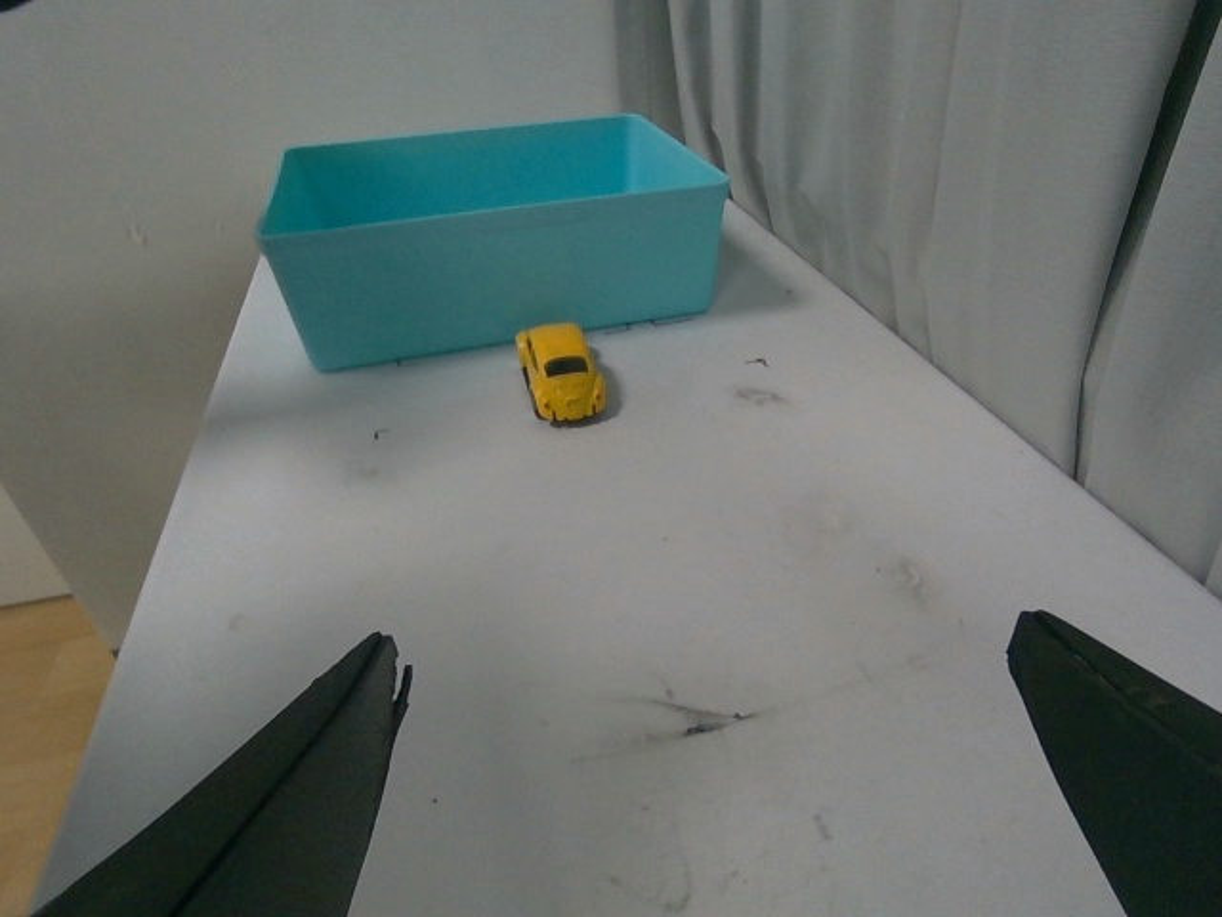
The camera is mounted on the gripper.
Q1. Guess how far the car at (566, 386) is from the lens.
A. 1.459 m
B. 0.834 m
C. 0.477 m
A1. C

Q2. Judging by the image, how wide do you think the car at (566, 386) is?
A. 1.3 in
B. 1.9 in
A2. B

